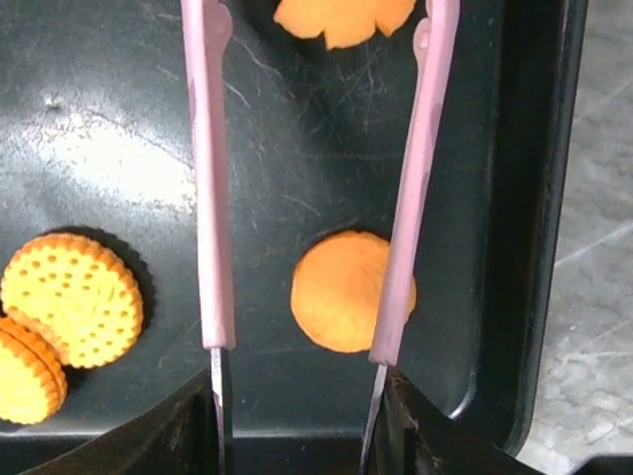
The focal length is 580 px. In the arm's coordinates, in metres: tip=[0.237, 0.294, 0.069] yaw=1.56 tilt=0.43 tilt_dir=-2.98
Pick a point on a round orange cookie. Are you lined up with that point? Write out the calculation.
Round orange cookie: pixel (337, 278)
Spot straight below the gripper: (321, 298)
Offset right in the picture ≈ 0.006 m
Offset up in the picture ≈ 0.007 m
Picture right, in the arm's axes = (cos(yaw), sin(yaw)) = (cos(1.56), sin(1.56)) = (0.011, 1.000)
Picture up, in the arm's axes = (-sin(yaw), cos(yaw)) = (-1.000, 0.011)
Move = offset right × picture right + offset up × picture up = 0.006 × (0.011, 1.000) + 0.007 × (-1.000, 0.011) = (-0.007, 0.006) m
New position = tip + move = (0.237, 0.294) + (-0.007, 0.006) = (0.230, 0.300) m
Distance to move = √((-0.007)² + 0.006²) = 0.009 m
Lined up (within 0.02 m)? 0.009 < 0.02, so yes
